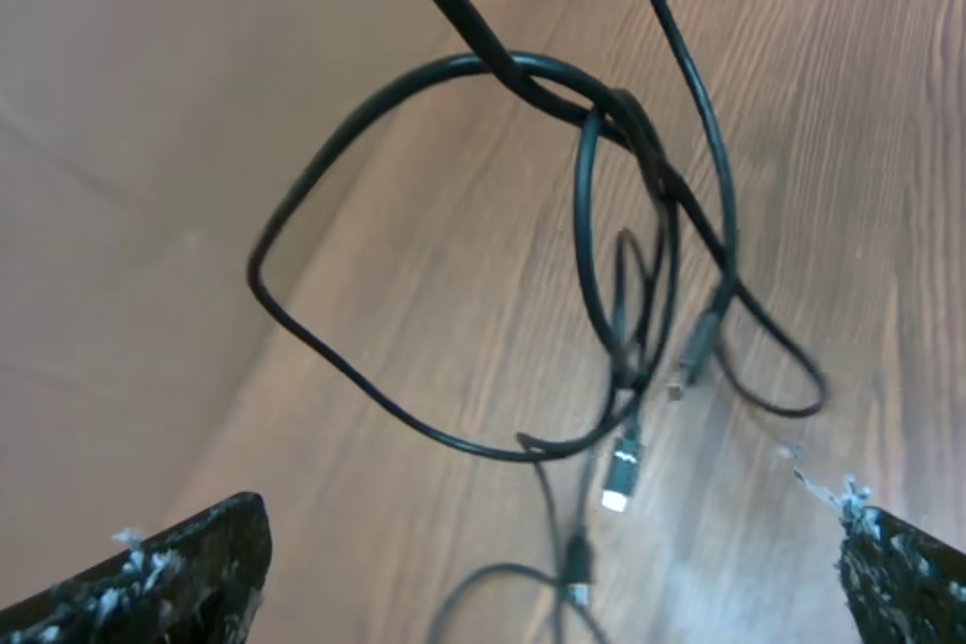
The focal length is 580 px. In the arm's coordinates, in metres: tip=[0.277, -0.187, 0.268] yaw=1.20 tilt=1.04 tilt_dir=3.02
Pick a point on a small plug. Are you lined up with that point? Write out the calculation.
Small plug: at (627, 453)
Where the gripper would land if lowered straight down: (758, 623)
Gap right in the picture: about -0.066 m
Gap up in the picture: about 0.099 m
Picture right, in the arm's axes = (cos(yaw), sin(yaw)) = (cos(1.20), sin(1.20)) = (0.362, 0.932)
Picture up, in the arm's axes = (-sin(yaw), cos(yaw)) = (-0.932, 0.362)
Move = gap right * picture right + gap up * picture up = -0.066 * (0.362, 0.932) + 0.099 * (-0.932, 0.362) = (-0.116, -0.026) m
Goal = tip + move = (0.277, -0.187) + (-0.116, -0.026) = (0.161, -0.213) m
Length of the move = sqrt((-0.116)^2 + (-0.026)^2) = 0.119 m
Lined up (within 0.02 m)? 0.119 >= 0.02, so no
